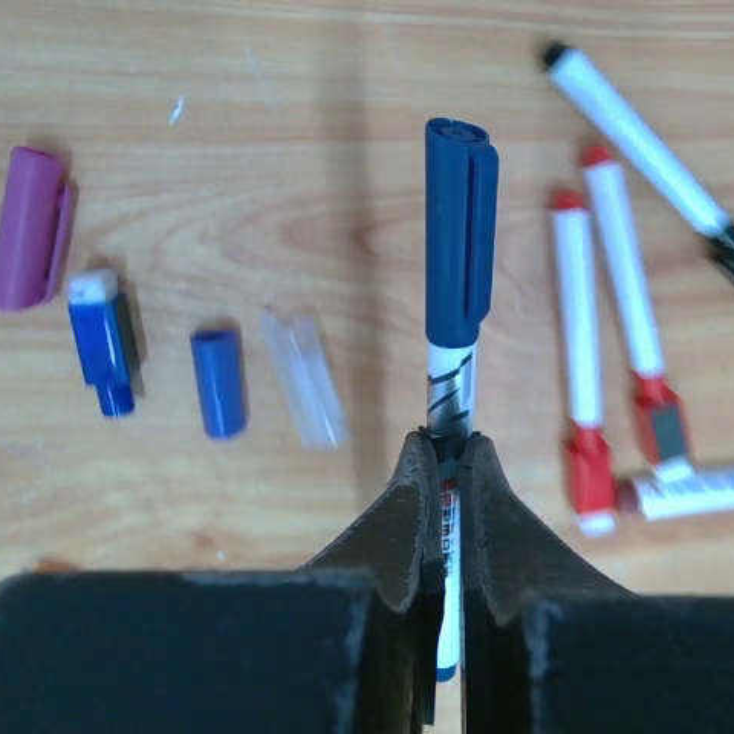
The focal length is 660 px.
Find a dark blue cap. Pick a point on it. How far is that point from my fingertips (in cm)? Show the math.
Where the fingertips would meet: at (453, 450), depth ≈ 14.9 cm
Dark blue cap: at (459, 152), depth ≈ 11.2 cm
Forward = object depth - fingertip depth = 11.2 - 14.9 = -3.7 cm
Right of the fingertips ≈ 0.1 cm
Down from the fingertips ≈ -5.5 cm
Total distance = sqrt(forward^2 + right^2 + down^2) = sqrt((-3.7)^2 + 0.1^2 + (-5.5)^2) = 6.6 cm
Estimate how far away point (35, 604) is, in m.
0.034
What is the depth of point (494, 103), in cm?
18.2
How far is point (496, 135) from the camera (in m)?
0.185
